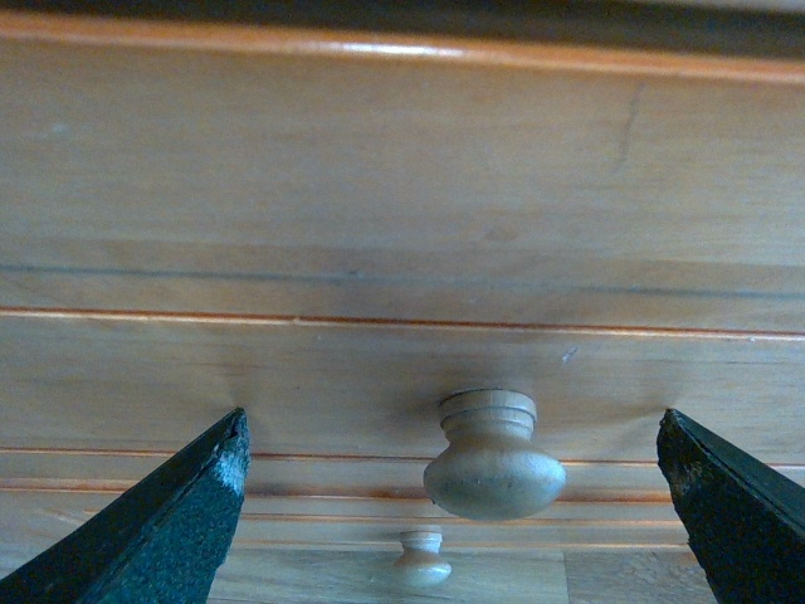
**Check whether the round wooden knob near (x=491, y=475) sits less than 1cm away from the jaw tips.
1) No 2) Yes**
1

